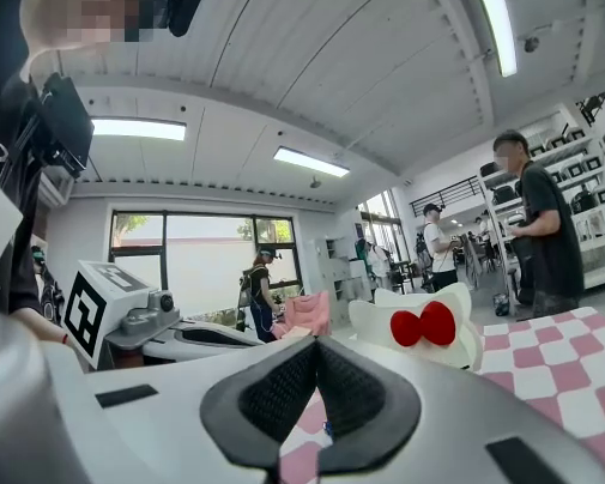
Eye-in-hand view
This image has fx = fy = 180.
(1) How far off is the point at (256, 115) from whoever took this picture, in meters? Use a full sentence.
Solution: From the viewpoint of this photo, the point at (256, 115) is 1.74m away.
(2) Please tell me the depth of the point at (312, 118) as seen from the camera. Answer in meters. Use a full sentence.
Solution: The distance from the camera to the point at (312, 118) is 2.06m.
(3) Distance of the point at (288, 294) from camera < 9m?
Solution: Yes
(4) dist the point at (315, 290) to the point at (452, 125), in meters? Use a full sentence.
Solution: The estimated distance from the point at (452, 125) to the point at (315, 290) is 4.04m.
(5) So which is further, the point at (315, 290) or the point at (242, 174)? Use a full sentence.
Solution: Of the pair the point at (315, 290) and the point at (242, 174), the one farther out is the point at (315, 290).
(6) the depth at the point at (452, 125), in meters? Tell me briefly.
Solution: Measured from the camera, the point at (452, 125) is 2.12m away.
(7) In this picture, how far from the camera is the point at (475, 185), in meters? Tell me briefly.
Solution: The point at (475, 185) is at a depth of 5.08m.
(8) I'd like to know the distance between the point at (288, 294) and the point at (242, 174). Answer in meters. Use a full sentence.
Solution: The vector from the point at (288, 294) to the point at (242, 174) has a length of 2.62m.
